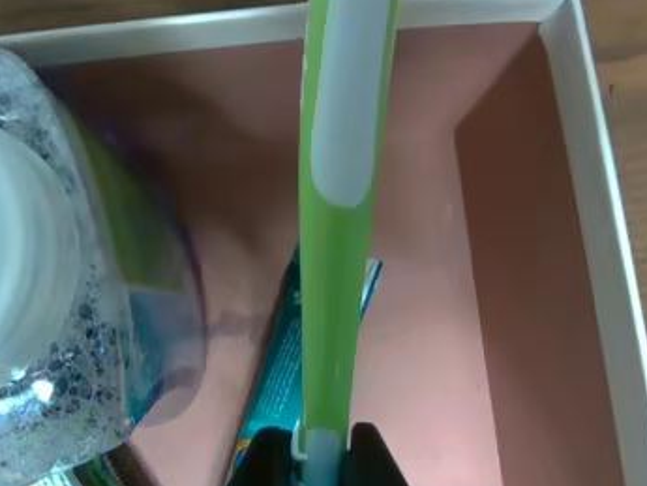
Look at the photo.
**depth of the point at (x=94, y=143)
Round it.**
The distance from the camera to the point at (x=94, y=143) is 12cm.

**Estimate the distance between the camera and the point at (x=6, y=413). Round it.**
The distance between the camera and the point at (x=6, y=413) comes out to 9cm.

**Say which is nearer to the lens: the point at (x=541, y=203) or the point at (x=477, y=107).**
For the point at (x=541, y=203) versus the point at (x=477, y=107), closer to the camera is the point at (x=541, y=203).

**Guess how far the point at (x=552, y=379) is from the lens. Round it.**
The point at (x=552, y=379) has a depth from the camera of 15cm.

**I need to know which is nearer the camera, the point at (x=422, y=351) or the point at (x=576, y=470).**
When the point at (x=422, y=351) and the point at (x=576, y=470) are compared by distance to the camera, the closer is the point at (x=576, y=470).

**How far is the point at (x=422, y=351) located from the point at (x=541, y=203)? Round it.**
The point at (x=422, y=351) and the point at (x=541, y=203) sit about 7cm from each other.

